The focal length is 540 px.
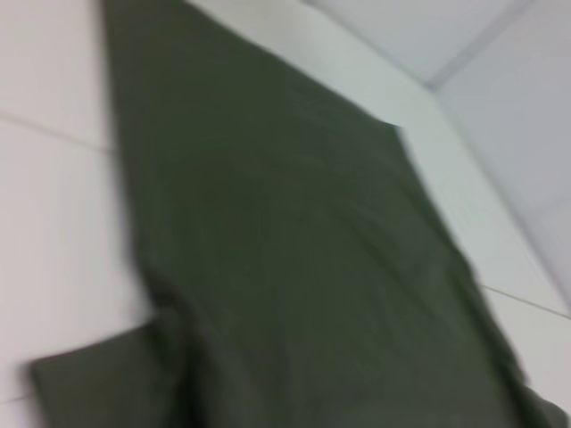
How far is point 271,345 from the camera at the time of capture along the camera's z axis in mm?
363

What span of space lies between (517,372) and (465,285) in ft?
0.37

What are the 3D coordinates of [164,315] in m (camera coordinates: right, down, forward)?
(-0.067, 0.058, 0.319)

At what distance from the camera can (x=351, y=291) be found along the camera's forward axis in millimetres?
485

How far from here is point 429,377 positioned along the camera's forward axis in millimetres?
485

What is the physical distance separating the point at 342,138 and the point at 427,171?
0.21 metres

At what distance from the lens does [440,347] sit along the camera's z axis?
0.53m

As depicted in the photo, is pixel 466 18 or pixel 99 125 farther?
pixel 466 18

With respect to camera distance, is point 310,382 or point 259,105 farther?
point 259,105

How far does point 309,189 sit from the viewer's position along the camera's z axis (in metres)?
0.55

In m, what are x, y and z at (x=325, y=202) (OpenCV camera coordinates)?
(0.047, -0.014, 0.555)

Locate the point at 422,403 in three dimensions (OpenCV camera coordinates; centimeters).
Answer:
(11.8, 15.5, 45.3)

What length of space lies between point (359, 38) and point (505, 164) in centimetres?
35.9

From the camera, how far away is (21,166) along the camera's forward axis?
0.33 metres

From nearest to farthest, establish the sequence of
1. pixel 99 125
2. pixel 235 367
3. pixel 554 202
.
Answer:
pixel 235 367 < pixel 99 125 < pixel 554 202

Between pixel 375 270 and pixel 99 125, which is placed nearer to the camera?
pixel 99 125

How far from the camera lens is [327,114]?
718mm

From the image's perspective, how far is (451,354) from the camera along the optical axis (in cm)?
53.7

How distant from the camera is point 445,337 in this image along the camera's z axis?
55.1cm

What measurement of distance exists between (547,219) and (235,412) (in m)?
0.80

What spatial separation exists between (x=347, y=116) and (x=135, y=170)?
17.25 inches

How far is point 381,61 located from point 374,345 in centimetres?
77.2

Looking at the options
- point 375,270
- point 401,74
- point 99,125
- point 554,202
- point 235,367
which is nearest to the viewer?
point 235,367
